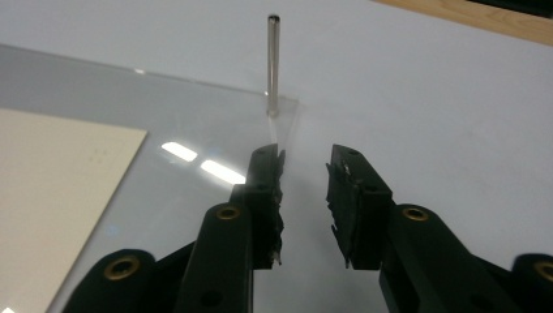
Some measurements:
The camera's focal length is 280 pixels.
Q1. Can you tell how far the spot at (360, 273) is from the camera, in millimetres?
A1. Roughly 137mm.

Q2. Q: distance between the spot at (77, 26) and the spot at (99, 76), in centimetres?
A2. Roughly 8.0cm.

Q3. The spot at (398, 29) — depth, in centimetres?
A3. Roughly 25.4cm.

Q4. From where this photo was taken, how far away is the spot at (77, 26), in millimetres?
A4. Roughly 255mm.

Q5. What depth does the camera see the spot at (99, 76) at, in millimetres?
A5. Roughly 217mm.

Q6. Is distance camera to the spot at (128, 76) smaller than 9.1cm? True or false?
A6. False.

